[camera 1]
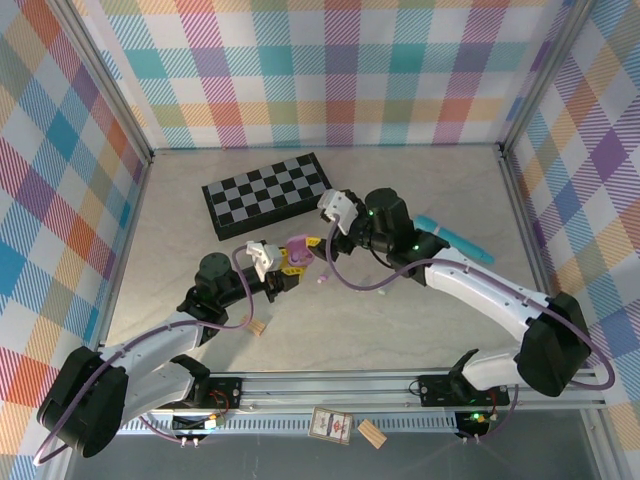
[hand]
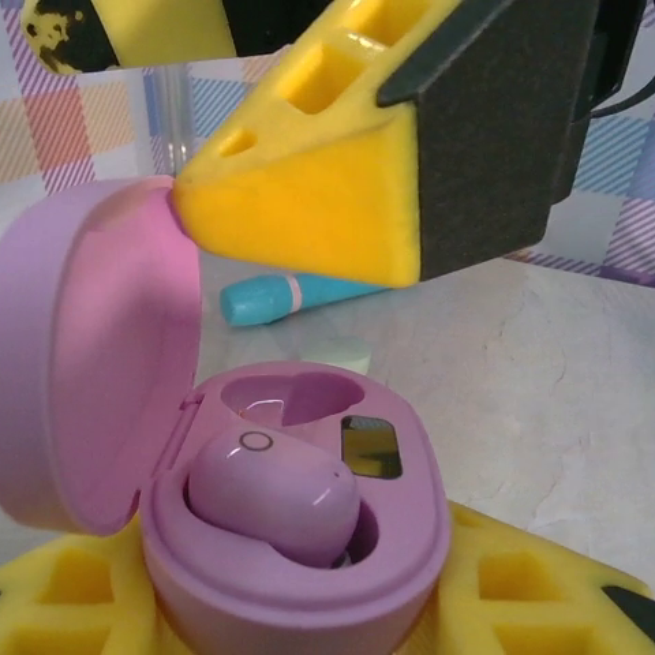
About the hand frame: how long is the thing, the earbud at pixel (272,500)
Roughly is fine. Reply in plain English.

I'd put the earbud at pixel (272,500) at 2 cm.

